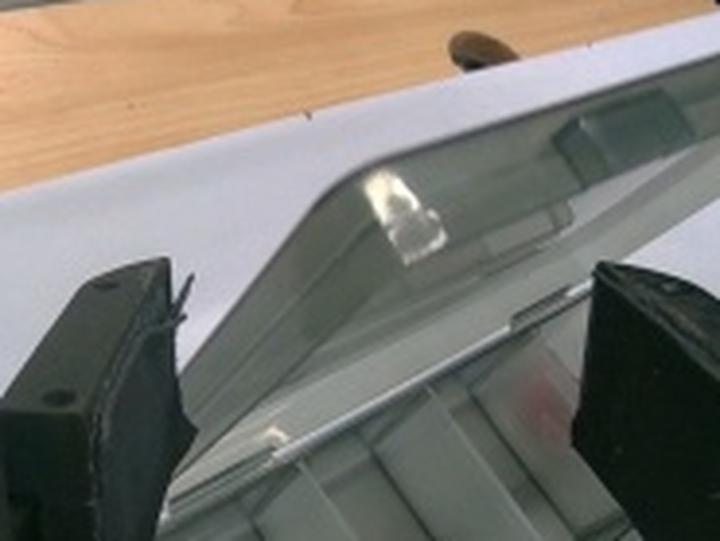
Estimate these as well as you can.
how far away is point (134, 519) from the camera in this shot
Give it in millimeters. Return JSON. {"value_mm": 81}
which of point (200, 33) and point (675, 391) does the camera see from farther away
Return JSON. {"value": "point (200, 33)"}
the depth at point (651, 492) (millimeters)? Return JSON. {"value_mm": 88}
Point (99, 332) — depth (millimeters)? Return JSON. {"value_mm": 84}
